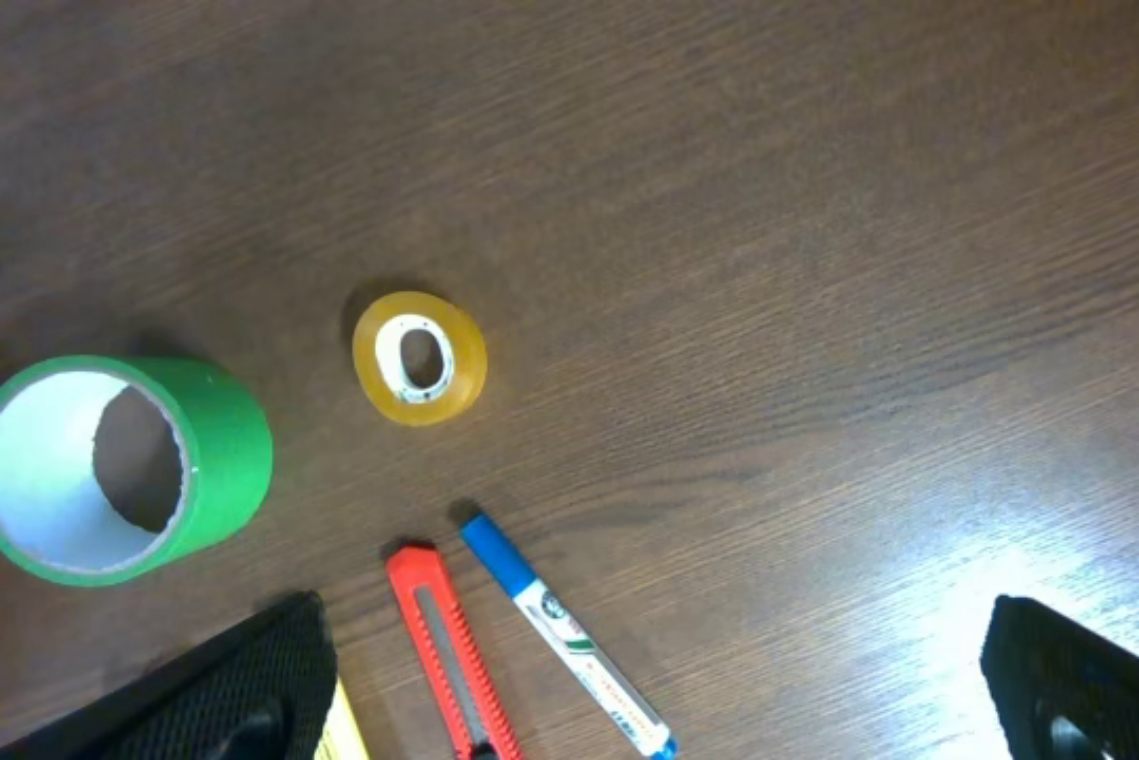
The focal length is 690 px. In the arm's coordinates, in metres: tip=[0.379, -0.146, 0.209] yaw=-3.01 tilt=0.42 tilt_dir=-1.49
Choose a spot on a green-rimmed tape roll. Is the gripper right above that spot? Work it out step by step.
Green-rimmed tape roll: at (64, 535)
Going straight down, the gripper lands at: (656, 451)
Error right in the picture ≈ -0.243 m
Error up in the picture ≈ -0.032 m
Picture right, in the arm's axes = (cos(yaw), sin(yaw)) = (cos(-3.01), sin(-3.01)) = (-0.991, -0.131)
Picture up, in the arm's axes = (-sin(yaw), cos(yaw)) = (0.131, -0.991)
Move = error right · picture right + error up · picture up = -0.243 · (-0.991, -0.131) + (-0.032) · (0.131, -0.991) = (0.237, 0.064) m
New position = tip + move = (0.379, -0.146) + (0.237, 0.064) = (0.616, -0.082) m
Distance to move = √(0.237² + 0.064²) = 0.245 m
Lined up (within 0.02 m)? 0.245 ≥ 0.02, so no
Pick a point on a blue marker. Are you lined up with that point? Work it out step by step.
Blue marker: at (555, 623)
Going straight down, the gripper lands at: (656, 451)
Error right in the picture ≈ -0.044 m
Error up in the picture ≈ -0.075 m
Picture right, in the arm's axes = (cos(yaw), sin(yaw)) = (cos(-3.01), sin(-3.01)) = (-0.991, -0.131)
Picture up, in the arm's axes = (-sin(yaw), cos(yaw)) = (0.131, -0.991)
Move = error right · picture right + error up · picture up = -0.044 · (-0.991, -0.131) + (-0.075) · (0.131, -0.991) = (0.034, 0.080) m
New position = tip + move = (0.379, -0.146) + (0.034, 0.080) = (0.413, -0.066) m
Distance to move = √(0.034² + 0.080²) = 0.087 m
Lined up (within 0.02 m)? 0.087 ≥ 0.02, so no
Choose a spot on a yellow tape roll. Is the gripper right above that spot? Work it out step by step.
Yellow tape roll: at (406, 313)
Going straight down, the gripper lands at: (656, 451)
Error right in the picture ≈ -0.107 m
Error up in the picture ≈ 0.061 m
Picture right, in the arm's axes = (cos(yaw), sin(yaw)) = (cos(-3.01), sin(-3.01)) = (-0.991, -0.131)
Picture up, in the arm's axes = (-sin(yaw), cos(yaw)) = (0.131, -0.991)
Move = error right · picture right + error up · picture up = -0.107 · (-0.991, -0.131) + 0.061 · (0.131, -0.991) = (0.114, -0.046) m
New position = tip + move = (0.379, -0.146) + (0.114, -0.046) = (0.493, -0.192) m
Distance to move = √(0.114² + (-0.046)²) = 0.123 m
Lined up (within 0.02 m)? 0.123 ≥ 0.02, so no
